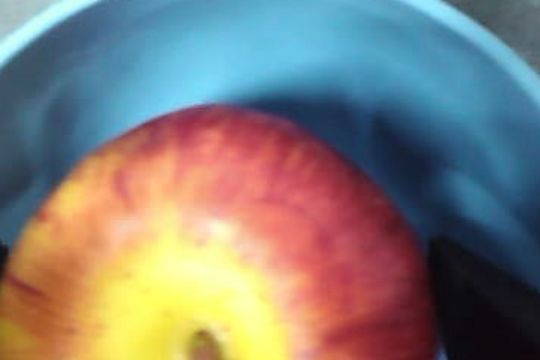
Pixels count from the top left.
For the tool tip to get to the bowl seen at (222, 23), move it 0.0 cm to the left, 3.8 cm up and 2.3 cm forward.
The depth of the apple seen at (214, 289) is 9.7 cm.
